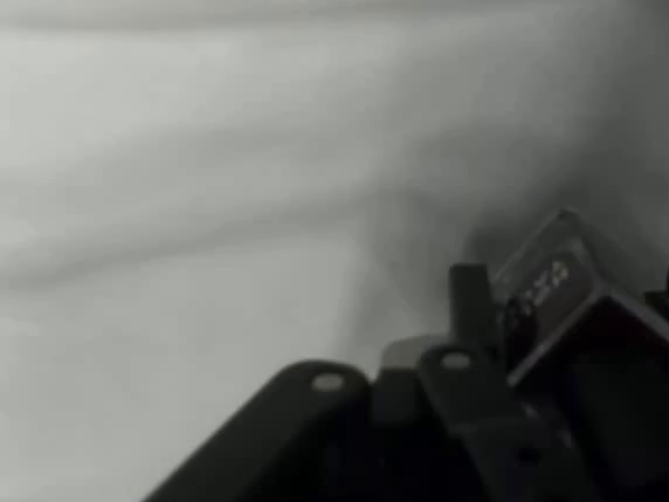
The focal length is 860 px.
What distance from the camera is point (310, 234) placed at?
198mm

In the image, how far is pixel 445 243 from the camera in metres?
0.191

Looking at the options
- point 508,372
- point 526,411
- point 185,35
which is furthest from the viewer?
point 185,35

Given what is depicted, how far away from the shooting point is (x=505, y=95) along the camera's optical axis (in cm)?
17.7

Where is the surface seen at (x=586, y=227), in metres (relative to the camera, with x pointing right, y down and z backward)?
(0.052, -0.005, -0.175)

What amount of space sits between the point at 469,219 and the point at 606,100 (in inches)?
1.54

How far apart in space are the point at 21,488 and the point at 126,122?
10.5 cm

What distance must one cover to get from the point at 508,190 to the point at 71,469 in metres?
0.136

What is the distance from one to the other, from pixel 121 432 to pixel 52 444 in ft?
0.065

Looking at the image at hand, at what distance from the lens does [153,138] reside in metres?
0.200

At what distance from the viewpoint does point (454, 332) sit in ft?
0.460

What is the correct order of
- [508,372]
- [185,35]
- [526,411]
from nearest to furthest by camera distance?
[526,411] < [508,372] < [185,35]

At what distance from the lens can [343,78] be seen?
7.27 inches

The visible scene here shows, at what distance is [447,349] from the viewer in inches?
5.07

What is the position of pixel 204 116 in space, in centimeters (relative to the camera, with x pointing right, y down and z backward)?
(-2.9, -3.0, -19.5)

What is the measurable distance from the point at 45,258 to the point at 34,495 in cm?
6.7

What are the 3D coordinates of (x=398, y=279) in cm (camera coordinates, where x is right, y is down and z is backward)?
(1.5, 0.6, -19.7)

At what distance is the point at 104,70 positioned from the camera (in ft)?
0.647

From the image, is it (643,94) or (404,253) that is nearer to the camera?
(643,94)

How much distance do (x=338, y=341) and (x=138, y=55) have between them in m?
0.079

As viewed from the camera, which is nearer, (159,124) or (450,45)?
(450,45)

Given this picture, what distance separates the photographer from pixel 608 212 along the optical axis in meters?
0.180
